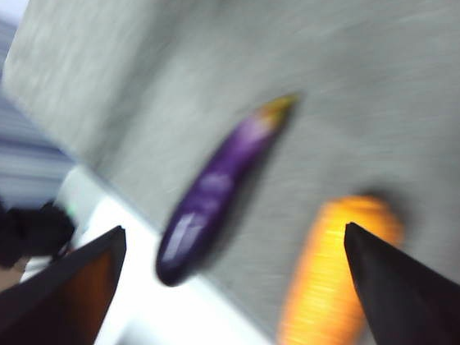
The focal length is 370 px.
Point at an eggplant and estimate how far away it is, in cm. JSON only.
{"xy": [216, 189], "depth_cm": 30.6}
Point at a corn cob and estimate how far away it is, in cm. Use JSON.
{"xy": [335, 272], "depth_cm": 23.4}
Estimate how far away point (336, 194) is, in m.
0.28
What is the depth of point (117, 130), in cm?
44.9
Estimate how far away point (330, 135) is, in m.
0.29
